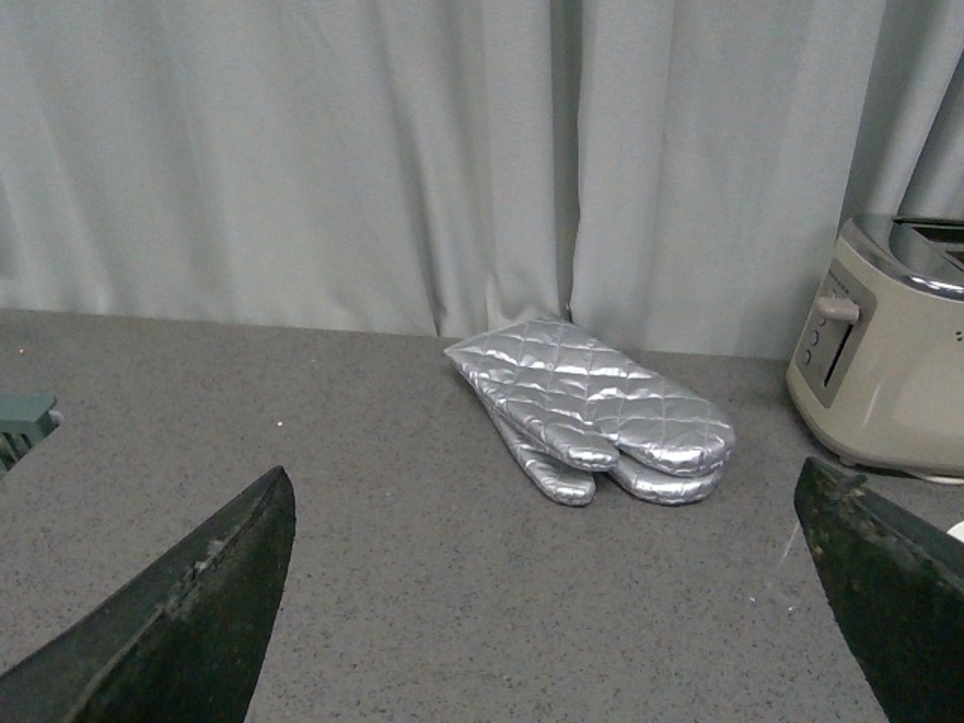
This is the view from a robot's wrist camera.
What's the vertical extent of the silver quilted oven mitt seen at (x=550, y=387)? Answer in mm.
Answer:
48 millimetres
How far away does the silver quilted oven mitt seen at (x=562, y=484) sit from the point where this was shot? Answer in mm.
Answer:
485 millimetres
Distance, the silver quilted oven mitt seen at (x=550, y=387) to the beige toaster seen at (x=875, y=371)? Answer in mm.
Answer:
269 millimetres
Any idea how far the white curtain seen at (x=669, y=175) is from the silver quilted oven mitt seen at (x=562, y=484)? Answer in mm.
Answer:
325 millimetres
